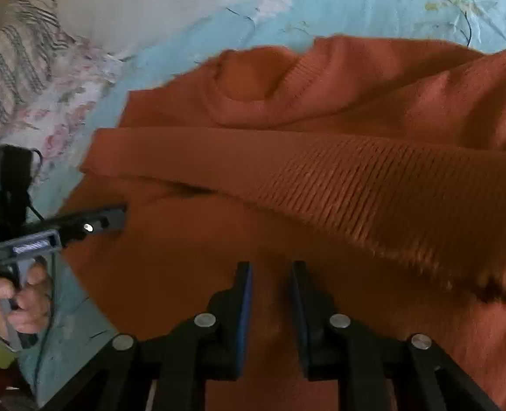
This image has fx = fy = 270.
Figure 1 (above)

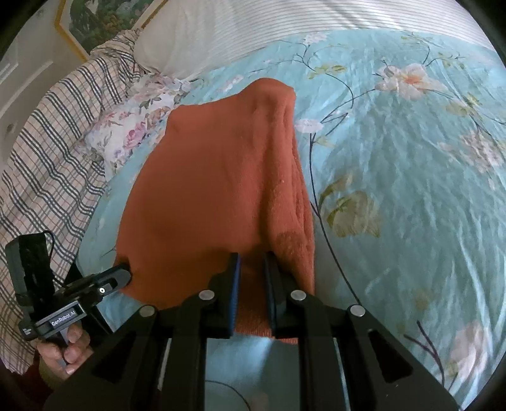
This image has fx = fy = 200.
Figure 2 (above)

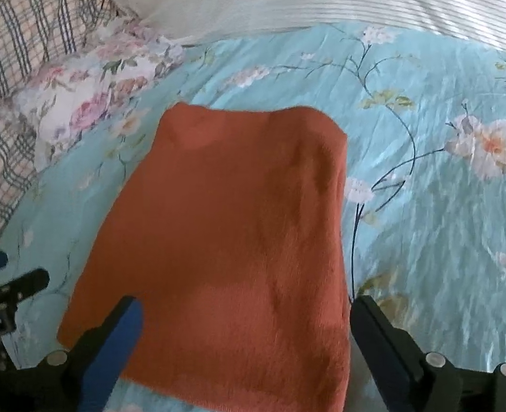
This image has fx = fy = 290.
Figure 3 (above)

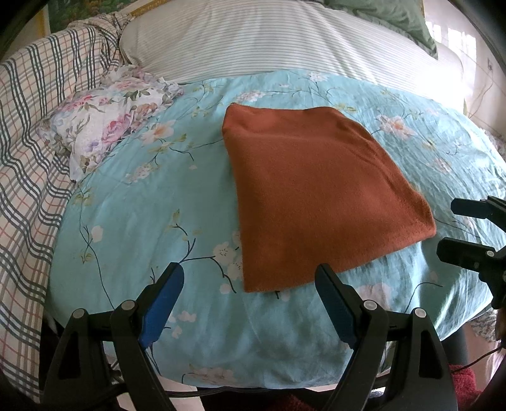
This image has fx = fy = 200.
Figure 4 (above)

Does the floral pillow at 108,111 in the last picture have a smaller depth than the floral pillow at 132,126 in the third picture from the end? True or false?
true
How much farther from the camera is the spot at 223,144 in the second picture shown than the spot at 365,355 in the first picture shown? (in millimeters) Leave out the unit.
114
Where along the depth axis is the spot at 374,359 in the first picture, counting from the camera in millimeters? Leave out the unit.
60
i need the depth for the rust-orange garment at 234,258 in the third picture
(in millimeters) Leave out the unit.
196
